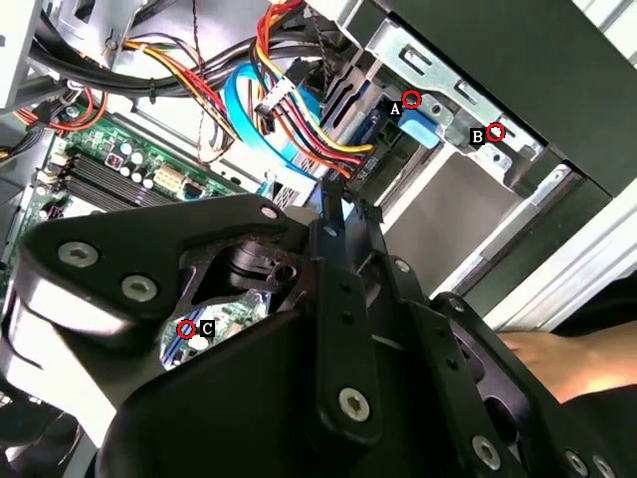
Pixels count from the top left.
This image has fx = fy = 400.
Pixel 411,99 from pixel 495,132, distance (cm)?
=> Roughly 3.6 cm.
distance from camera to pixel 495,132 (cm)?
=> That's 15.4 cm.
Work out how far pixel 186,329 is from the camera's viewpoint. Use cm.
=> Estimated at 38.9 cm.
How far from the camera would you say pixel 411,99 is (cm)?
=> Somewhere near 15.9 cm.
